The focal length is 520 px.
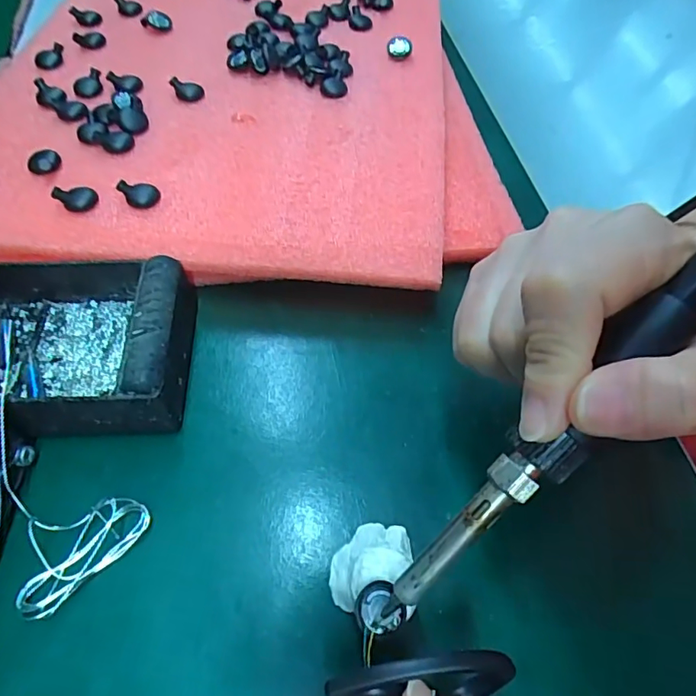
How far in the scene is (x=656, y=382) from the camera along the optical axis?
4.80 inches

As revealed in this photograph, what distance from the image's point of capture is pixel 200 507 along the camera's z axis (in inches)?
8.11

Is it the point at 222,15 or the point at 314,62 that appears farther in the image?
the point at 222,15

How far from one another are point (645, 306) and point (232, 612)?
169 millimetres

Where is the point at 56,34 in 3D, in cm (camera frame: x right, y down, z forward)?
(-18.1, -19.5, 32.1)

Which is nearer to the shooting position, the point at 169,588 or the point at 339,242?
the point at 169,588

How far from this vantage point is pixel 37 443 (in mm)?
215

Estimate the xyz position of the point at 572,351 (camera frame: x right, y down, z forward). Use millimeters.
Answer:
(54, 1, 124)

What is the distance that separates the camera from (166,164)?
267 mm

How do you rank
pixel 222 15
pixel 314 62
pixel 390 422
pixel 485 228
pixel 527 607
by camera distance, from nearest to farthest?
pixel 527 607 → pixel 390 422 → pixel 485 228 → pixel 314 62 → pixel 222 15

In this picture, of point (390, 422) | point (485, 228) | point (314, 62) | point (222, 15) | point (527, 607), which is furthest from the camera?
point (222, 15)

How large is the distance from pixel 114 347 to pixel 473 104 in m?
0.281

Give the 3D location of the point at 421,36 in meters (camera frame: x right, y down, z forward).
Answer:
(0.052, -0.222, 0.367)

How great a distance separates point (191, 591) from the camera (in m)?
0.190

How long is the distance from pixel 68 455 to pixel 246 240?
12.1 cm

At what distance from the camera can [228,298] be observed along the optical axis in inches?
10.49

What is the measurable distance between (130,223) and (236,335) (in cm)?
7.2

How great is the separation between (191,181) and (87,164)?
0.056 meters

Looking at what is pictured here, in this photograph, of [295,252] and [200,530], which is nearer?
[200,530]

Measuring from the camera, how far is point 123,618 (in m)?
0.185

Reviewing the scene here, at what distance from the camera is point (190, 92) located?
0.968 ft

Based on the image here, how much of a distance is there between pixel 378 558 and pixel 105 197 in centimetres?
21.0

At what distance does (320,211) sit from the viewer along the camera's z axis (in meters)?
0.252
